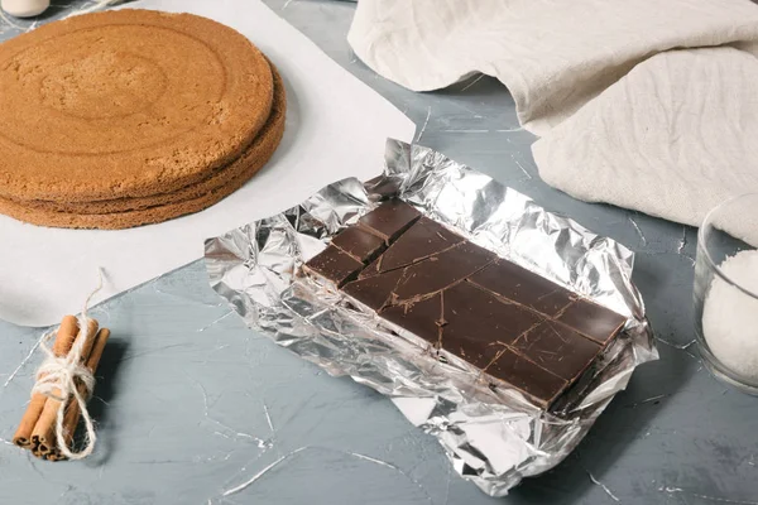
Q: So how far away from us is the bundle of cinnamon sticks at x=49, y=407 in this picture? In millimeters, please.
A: 624
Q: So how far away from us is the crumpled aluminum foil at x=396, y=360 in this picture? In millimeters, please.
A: 655
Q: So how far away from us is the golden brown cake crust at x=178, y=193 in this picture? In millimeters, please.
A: 753
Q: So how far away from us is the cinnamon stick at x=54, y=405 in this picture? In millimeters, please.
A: 624
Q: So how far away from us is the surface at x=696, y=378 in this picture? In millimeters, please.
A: 673
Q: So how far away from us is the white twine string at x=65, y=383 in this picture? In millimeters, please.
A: 628
